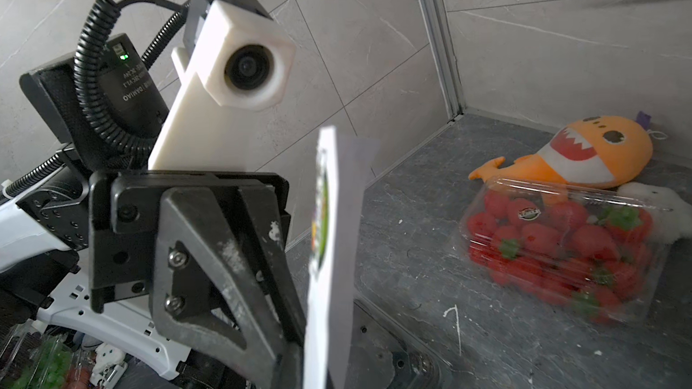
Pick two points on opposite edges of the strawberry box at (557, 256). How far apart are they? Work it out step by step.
Actual size ≈ 15.7 cm
Endpoints: (544, 301), (578, 187)
Size in the image = √((578 - 544)² + (301 - 187)²) = 119 px
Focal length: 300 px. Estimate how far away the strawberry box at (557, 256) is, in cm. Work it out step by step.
Distance from the camera = focal length × actual size / size in the image = 300 × 15.7 / 119 = 39.6 cm
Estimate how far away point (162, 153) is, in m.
0.146
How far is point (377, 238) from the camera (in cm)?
62.1
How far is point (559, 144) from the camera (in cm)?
46.4
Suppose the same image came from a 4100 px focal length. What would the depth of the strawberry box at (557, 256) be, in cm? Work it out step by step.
Distance from the camera = focal length × actual size / size in the image = 4100 × 15.7 / 119 = 540.9 cm
